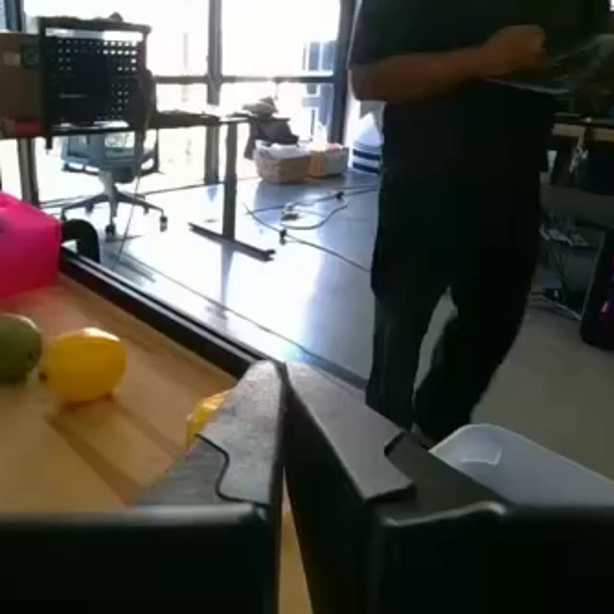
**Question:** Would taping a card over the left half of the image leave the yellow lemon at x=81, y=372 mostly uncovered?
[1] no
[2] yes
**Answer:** 1

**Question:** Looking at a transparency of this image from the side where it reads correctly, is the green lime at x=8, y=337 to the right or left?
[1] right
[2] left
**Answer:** 2

